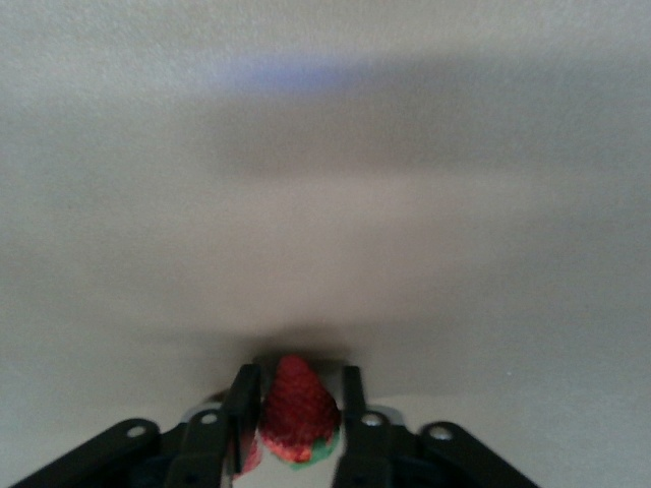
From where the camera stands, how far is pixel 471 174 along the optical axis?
4.96 inches

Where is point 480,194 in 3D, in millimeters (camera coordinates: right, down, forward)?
(50, -17, 129)

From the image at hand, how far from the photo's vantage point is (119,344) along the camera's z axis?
15.6 cm

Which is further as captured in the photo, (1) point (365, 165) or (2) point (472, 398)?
(2) point (472, 398)

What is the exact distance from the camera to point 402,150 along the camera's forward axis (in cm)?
12.3

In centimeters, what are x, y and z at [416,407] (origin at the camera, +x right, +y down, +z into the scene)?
(3.8, 6.9, 16.8)

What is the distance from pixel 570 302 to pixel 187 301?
0.468 feet

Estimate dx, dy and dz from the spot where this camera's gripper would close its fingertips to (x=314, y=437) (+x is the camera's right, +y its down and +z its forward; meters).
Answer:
(0.006, 0.006, -0.029)

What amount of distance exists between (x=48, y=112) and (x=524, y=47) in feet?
0.47

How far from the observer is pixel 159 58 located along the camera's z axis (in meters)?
0.11

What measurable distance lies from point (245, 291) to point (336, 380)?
5.4 cm

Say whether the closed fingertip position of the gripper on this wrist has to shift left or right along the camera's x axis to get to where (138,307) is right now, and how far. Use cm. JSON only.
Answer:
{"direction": "left", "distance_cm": 6.1}

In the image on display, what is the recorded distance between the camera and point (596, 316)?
0.485 feet

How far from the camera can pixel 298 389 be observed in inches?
5.54

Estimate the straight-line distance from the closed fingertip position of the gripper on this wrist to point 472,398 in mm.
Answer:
72

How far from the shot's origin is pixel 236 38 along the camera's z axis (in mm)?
110

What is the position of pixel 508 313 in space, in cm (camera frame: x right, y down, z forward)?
(6.8, 2.6, 14.8)

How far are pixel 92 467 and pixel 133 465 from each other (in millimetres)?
11

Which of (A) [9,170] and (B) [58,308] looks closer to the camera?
(A) [9,170]

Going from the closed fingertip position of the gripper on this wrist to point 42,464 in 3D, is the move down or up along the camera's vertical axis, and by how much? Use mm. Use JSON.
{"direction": "down", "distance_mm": 44}

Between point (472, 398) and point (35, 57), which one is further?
point (472, 398)

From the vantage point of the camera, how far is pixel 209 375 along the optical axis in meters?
0.16

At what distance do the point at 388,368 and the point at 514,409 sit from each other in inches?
2.36

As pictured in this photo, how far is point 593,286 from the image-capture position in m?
0.14
